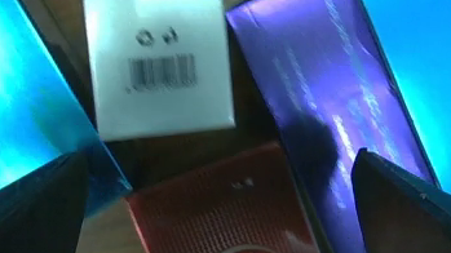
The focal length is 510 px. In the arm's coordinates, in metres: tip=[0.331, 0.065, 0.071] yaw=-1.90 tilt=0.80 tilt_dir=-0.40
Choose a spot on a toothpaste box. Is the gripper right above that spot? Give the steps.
Toothpaste box: at (226, 235)
Spot straight below the gripper: (210, 135)
Error right in the image ≈ 0.005 m
Error up in the image ≈ -0.029 m
Image right, in the arm's axes = (cos(yaw), sin(yaw)) = (cos(-1.90), sin(-1.90)) = (-0.323, -0.946)
Image up, in the arm's axes = (-sin(yaw), cos(yaw)) = (0.946, -0.323)
Move = error right · image right + error up · image up = 0.005 · (-0.323, -0.946) + (-0.029) · (0.946, -0.323) = (-0.029, 0.005) m
Target = tip + move = (0.331, 0.065) + (-0.029, 0.005) = (0.302, 0.070) m
Length of the move = √((-0.029)² + 0.005²) = 0.029 m
Lined up (within 0.02 m)? 0.029 ≥ 0.02, so no
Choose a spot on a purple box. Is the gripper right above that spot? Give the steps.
Purple box: at (309, 45)
Spot straight below the gripper: (210, 135)
Error right in the image ≈ 0.029 m
Error up in the image ≈ 0.034 m
Image right, in the arm's axes = (cos(yaw), sin(yaw)) = (cos(-1.90), sin(-1.90)) = (-0.323, -0.946)
Image up, in the arm's axes = (-sin(yaw), cos(yaw)) = (0.946, -0.323)
Move = error right · image right + error up · image up = 0.029 · (-0.323, -0.946) + 0.034 · (0.946, -0.323) = (0.023, -0.038) m
Target = tip + move = (0.331, 0.065) + (0.023, -0.038) = (0.354, 0.027) m
Length of the move = √(0.023² + (-0.038)²) = 0.044 m
Lined up (within 0.02 m)? 0.044 ≥ 0.02, so no
